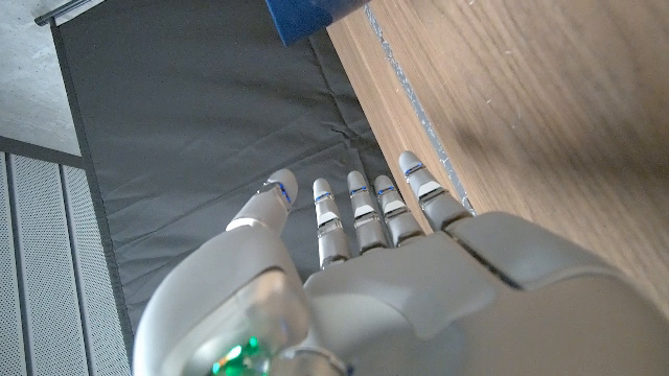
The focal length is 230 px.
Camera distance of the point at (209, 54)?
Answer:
The camera is separated from the point at (209, 54) by 64.9 cm.
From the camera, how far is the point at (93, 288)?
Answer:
The point at (93, 288) is at a depth of 117.3 cm.
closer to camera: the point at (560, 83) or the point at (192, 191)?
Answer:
Measured from the camera, the closer of the point at (560, 83) and the point at (192, 191) is the point at (560, 83).
